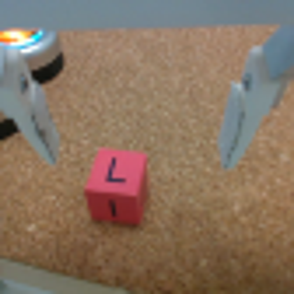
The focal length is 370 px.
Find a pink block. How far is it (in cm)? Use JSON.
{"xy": [117, 187], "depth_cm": 22.5}
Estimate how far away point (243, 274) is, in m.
0.226
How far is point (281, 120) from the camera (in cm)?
31.0
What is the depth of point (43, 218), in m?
0.256
